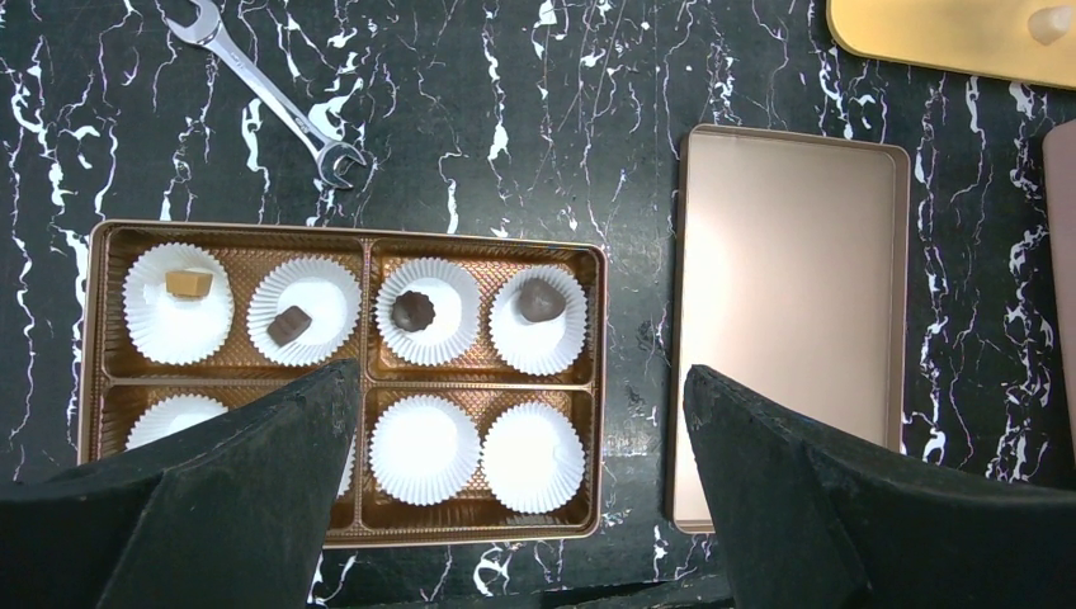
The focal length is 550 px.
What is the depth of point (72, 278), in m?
0.371
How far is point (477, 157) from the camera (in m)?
0.416
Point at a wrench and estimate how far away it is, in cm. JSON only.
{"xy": [334, 152], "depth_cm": 39.6}
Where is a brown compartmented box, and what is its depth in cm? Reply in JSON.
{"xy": [234, 377], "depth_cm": 36.1}
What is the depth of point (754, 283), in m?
0.449
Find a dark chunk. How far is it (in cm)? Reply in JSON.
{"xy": [289, 324], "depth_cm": 37.3}
